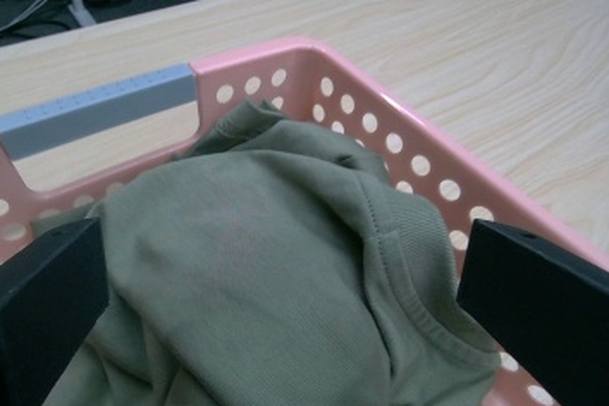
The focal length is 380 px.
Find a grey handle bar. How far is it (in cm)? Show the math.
Location: (95, 107)
Endpoints: (1, 140), (192, 77)
Size in the image = √((192 - 1)² + (140 - 77)²) = 201 px
Actual size ≈ 7.7 cm
Distance = focal length × actual size / size in the image = 380 × 7.7 / 201 = 14.6 cm
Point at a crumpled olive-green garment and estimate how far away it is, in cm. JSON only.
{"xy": [264, 258], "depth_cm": 13.4}
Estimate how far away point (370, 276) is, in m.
0.138
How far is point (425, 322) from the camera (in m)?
0.144
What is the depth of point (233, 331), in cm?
11.6
